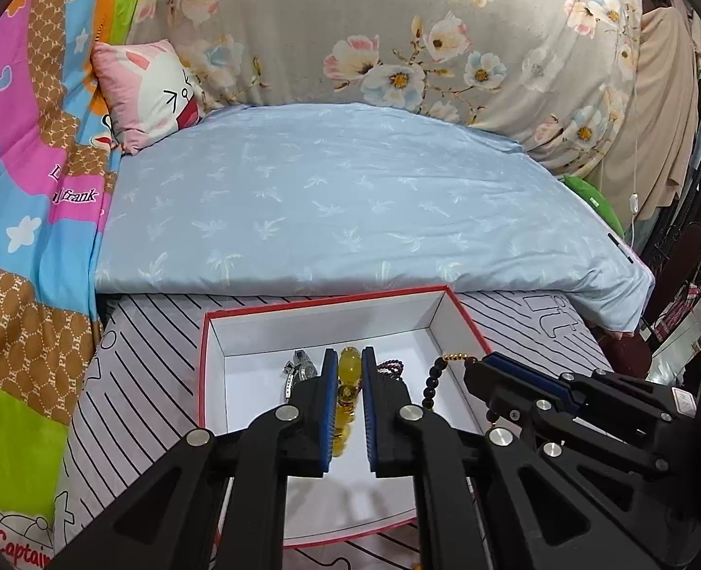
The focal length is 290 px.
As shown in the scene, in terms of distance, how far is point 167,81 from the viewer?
1.755 feet

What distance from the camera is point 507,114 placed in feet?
2.802

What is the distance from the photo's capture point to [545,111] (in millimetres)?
784

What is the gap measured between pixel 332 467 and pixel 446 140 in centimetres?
91.0

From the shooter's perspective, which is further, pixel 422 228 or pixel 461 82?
pixel 461 82

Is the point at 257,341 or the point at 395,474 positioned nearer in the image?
the point at 395,474

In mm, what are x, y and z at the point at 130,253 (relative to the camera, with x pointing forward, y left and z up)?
(287, 274, 38)

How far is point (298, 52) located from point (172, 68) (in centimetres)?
39.6

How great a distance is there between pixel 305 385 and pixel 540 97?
1.227m

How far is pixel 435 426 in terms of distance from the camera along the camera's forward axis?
0.071 m

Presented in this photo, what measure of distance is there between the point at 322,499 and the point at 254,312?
16.2 centimetres

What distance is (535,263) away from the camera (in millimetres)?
389

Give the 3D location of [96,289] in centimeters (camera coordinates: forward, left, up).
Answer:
(25.5, 30.8, -0.7)

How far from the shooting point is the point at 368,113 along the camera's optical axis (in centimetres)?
84.6

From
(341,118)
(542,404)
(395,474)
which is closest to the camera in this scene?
(395,474)

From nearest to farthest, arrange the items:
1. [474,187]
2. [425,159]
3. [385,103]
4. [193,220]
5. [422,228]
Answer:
[193,220] → [422,228] → [474,187] → [425,159] → [385,103]

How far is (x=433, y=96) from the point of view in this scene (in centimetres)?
85.9

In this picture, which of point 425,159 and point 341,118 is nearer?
point 425,159

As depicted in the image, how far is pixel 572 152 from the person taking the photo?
0.830m

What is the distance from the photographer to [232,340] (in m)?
0.246

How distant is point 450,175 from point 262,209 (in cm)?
43.0

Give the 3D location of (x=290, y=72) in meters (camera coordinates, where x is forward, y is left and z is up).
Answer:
(0.751, 0.193, 0.688)

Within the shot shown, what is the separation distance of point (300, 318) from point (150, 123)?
70.4 centimetres
